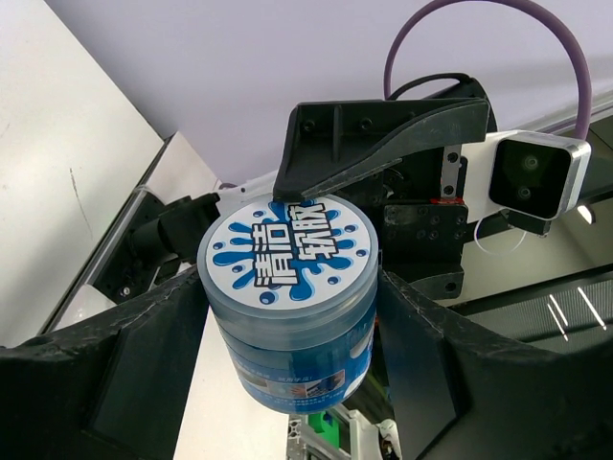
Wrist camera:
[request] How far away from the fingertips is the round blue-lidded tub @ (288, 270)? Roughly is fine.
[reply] 3 cm
